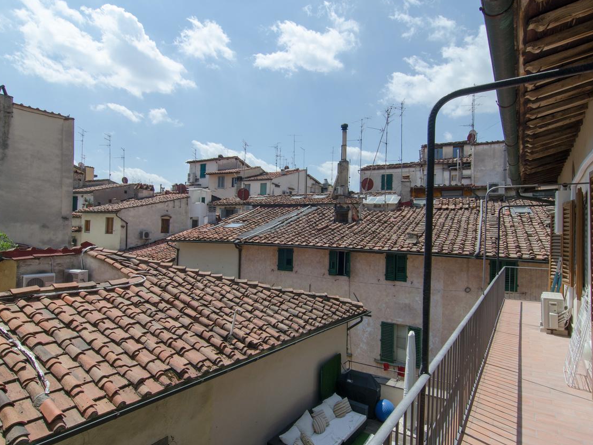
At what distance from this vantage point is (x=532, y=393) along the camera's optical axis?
4.17 metres

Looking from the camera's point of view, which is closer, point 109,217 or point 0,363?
point 0,363

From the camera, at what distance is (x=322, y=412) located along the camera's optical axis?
759cm

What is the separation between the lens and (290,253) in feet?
50.7

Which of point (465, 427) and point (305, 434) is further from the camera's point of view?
point (305, 434)

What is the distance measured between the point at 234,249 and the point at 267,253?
170 centimetres

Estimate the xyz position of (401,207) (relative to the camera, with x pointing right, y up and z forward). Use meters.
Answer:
(5.27, 0.77, 18.78)

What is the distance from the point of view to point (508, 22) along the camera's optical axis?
2518 millimetres

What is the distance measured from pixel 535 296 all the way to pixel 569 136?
7.86m

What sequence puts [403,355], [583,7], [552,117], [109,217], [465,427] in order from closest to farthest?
[583,7], [465,427], [552,117], [403,355], [109,217]

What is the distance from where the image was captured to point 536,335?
656 cm

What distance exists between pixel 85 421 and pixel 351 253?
11517 millimetres

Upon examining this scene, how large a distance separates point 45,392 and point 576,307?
6975 mm

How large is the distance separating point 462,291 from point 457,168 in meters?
21.2

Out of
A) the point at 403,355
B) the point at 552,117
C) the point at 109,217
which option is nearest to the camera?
the point at 552,117

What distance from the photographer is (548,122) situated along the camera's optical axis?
4.69 metres

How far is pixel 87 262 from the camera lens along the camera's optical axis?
8637 mm

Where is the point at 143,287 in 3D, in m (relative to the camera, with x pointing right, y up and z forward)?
(-2.90, -1.23, 7.06)

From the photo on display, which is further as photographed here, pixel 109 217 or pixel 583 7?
pixel 109 217

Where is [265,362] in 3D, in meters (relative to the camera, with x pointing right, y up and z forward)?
(-0.56, -2.55, 6.83)

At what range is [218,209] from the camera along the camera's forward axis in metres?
29.2

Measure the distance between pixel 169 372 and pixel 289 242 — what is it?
1063 cm

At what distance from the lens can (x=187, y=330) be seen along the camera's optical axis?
578 centimetres
